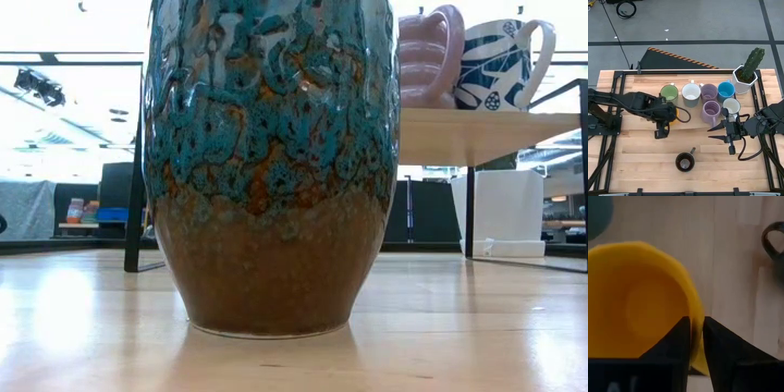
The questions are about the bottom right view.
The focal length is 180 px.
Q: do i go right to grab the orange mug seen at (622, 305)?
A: no
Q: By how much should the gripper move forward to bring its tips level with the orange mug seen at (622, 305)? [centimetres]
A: approximately 3.5 centimetres
